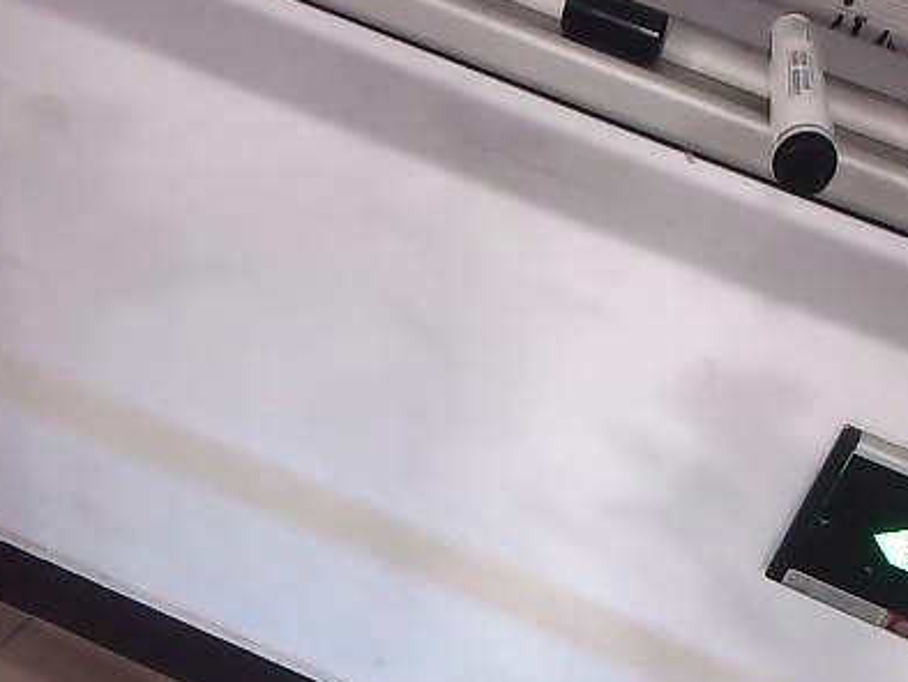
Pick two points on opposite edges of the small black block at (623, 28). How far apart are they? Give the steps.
True size ≈ 3.4 cm
Opposite edges: (562, 6), (662, 43)
Size in pixels = √((662 - 562)² + (43 - 6)²) = 107 px
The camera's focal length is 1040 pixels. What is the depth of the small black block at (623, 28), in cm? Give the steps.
Distance = focal length × true size / size in pixels = 1040 × 3.4 / 107 = 33.0 cm
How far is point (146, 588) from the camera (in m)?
1.179
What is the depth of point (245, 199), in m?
0.836
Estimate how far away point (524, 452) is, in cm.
89.1
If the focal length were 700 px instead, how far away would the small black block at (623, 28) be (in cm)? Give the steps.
Distance = focal length × true size / size in pixels = 700 × 3.4 / 107 = 22.2 cm
